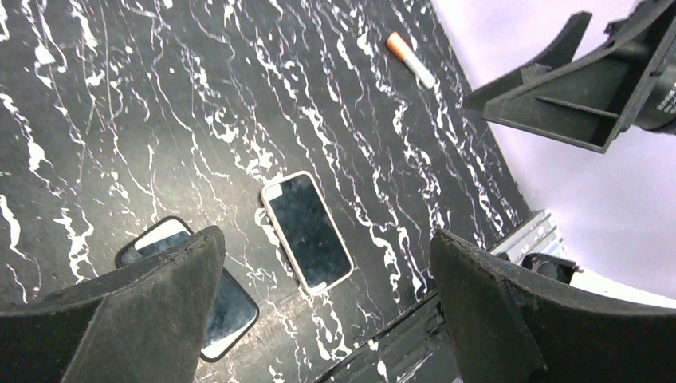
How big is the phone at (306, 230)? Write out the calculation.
Real size ≈ 15.3 cm
Opposite edges: (282, 178), (333, 286)
Size in pixels = √((333 - 282)² + (286 - 178)²) = 119 px
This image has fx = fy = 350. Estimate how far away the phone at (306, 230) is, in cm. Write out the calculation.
Distance from the camera = focal length × real size / size in pixels = 350 × 15.3 / 119 = 45.0 cm
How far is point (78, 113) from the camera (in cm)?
35.7
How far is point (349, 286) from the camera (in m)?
0.463
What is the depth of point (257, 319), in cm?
39.4
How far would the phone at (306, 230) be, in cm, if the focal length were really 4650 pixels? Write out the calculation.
Distance from the camera = focal length × real size / size in pixels = 4650 × 15.3 / 119 = 597.9 cm
